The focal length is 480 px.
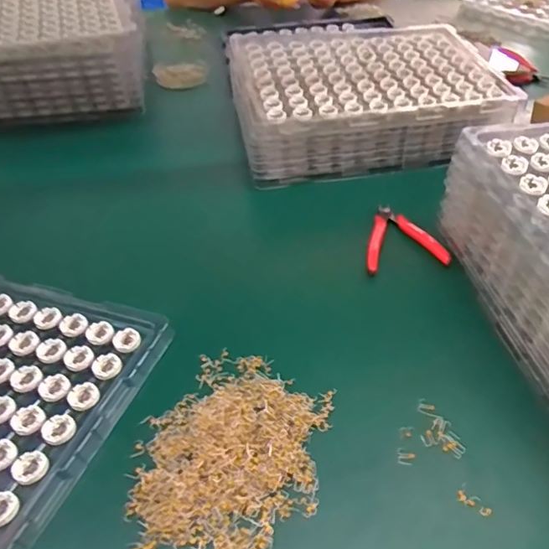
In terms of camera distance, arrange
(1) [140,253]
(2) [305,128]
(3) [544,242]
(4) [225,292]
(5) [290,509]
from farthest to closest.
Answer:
(4) [225,292] > (1) [140,253] > (2) [305,128] > (3) [544,242] > (5) [290,509]

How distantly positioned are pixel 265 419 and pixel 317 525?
0.289 feet

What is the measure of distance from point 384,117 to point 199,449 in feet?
1.456

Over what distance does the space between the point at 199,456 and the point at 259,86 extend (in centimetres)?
48.0

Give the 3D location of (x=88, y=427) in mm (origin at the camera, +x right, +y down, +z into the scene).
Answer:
(-141, 118, 381)

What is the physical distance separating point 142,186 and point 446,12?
85.0 centimetres

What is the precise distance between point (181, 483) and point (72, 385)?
135 millimetres

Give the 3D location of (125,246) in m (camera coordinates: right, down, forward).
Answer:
(-0.243, -0.044, 0.839)

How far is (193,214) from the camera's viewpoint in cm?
85.0

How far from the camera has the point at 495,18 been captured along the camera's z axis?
1068 millimetres

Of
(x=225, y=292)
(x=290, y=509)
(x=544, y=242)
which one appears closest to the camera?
(x=290, y=509)

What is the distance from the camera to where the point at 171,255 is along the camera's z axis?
876mm

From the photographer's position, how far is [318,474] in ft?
1.159

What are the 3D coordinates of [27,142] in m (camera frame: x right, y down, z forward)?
(-0.366, -0.196, 0.788)

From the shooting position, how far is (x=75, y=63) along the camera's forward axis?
2.543 feet

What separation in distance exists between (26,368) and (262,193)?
518 mm

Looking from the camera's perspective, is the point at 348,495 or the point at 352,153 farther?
the point at 352,153

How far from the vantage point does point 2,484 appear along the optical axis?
0.360 meters

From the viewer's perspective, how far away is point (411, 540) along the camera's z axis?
1.034 feet

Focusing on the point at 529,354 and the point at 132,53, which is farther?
the point at 132,53

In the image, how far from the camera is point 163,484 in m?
0.351

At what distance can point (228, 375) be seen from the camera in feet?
1.400
